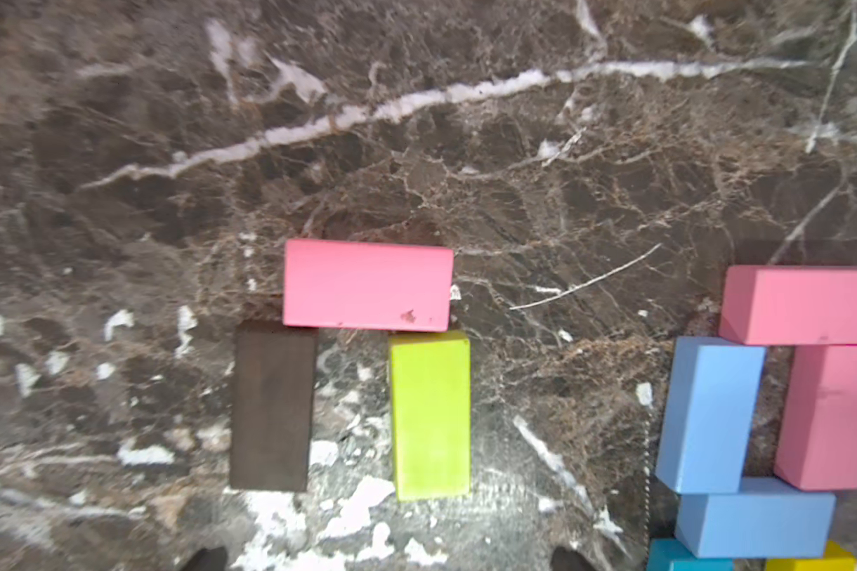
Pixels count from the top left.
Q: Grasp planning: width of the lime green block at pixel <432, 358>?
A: Approximately 30 millimeters
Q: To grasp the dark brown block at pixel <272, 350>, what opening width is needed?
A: Approximately 29 millimeters
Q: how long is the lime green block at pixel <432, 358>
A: Approximately 62 millimeters
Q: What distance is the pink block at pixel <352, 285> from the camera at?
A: Approximately 170 millimeters
